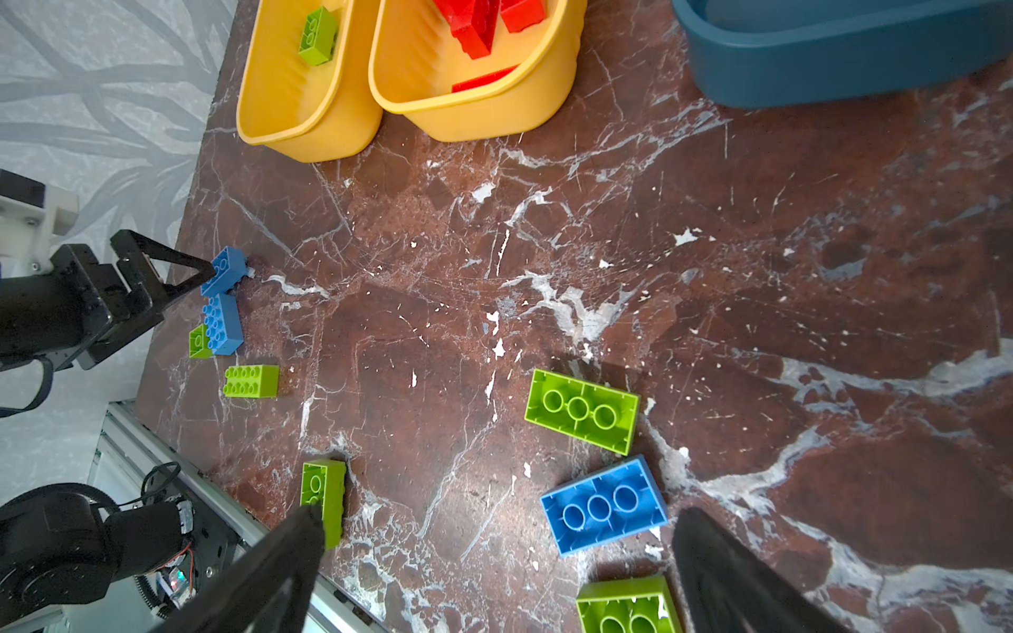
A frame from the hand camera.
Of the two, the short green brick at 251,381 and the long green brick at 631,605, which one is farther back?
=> the short green brick
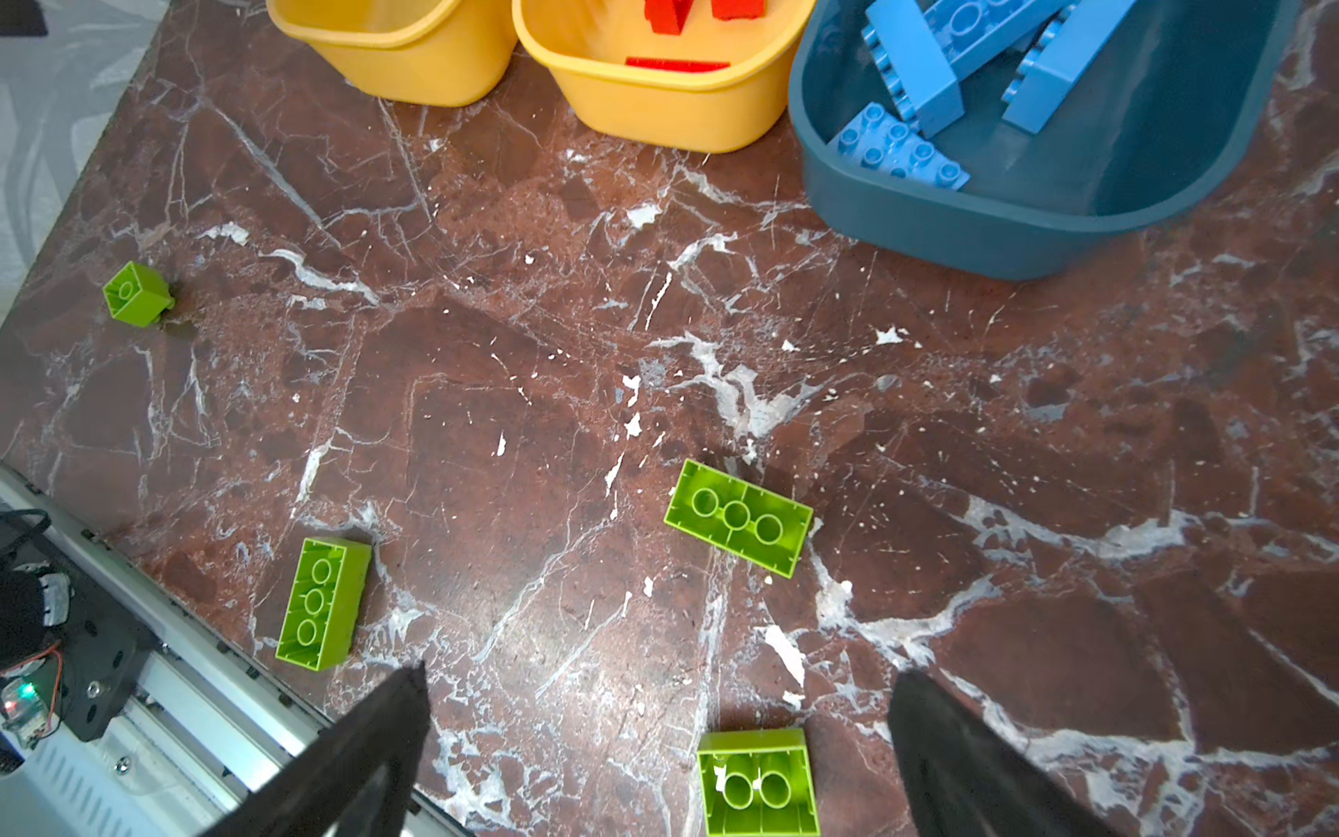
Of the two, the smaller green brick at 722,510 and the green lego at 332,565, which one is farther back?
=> the green lego
